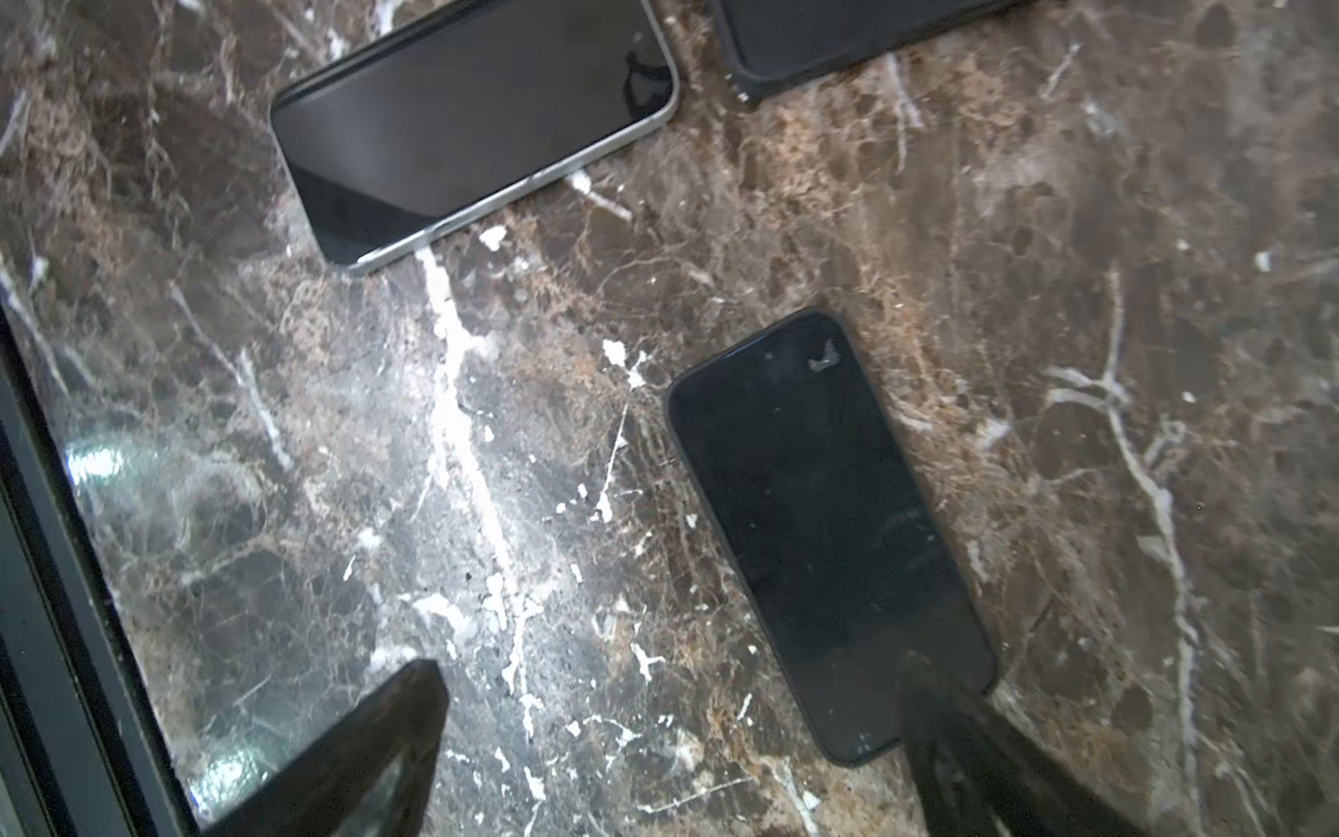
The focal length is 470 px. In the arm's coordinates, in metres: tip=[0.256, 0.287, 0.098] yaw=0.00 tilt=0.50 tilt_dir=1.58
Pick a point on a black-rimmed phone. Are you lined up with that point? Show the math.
Black-rimmed phone: at (825, 522)
Where the gripper would land: (665, 561)
Error right in the image: about 0.058 m
Error up in the image: about 0.016 m
Image right, in the arm's axes = (cos(yaw), sin(yaw)) = (cos(0.00), sin(0.00)) = (1.000, 0.000)
Image up, in the arm's axes = (-sin(yaw), cos(yaw)) = (0.000, 1.000)
Move = error right * image right + error up * image up = 0.058 * (1.000, 0.000) + 0.016 * (0.000, 1.000) = (0.058, 0.016) m
Target = tip + move = (0.256, 0.287) + (0.058, 0.016) = (0.314, 0.303) m
Distance to move = sqrt(0.058^2 + 0.016^2) = 0.060 m
Lined up (within 0.02 m)? 0.060 >= 0.02, so no
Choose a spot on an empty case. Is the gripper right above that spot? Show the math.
Empty case: at (834, 28)
Where the gripper would land: (665, 561)
Error right in the image: about 0.064 m
Error up in the image: about 0.190 m
Image right, in the arm's axes = (cos(yaw), sin(yaw)) = (cos(0.00), sin(0.00)) = (1.000, 0.000)
Image up, in the arm's axes = (-sin(yaw), cos(yaw)) = (0.000, 1.000)
Move = error right * image right + error up * image up = 0.064 * (1.000, 0.000) + 0.190 * (0.000, 1.000) = (0.064, 0.190) m
Target = tip + move = (0.256, 0.287) + (0.064, 0.190) = (0.320, 0.477) m
Distance to move = sqrt(0.064^2 + 0.190^2) = 0.200 m
Lined up (within 0.02 m)? 0.200 >= 0.02, so no
